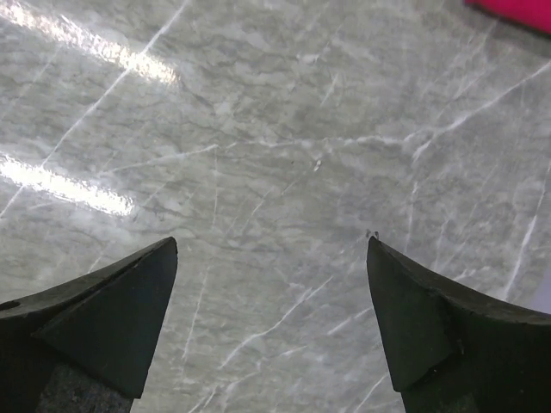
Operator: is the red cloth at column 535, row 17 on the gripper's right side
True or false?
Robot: true
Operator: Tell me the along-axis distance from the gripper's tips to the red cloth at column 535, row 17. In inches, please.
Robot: 7.3 inches
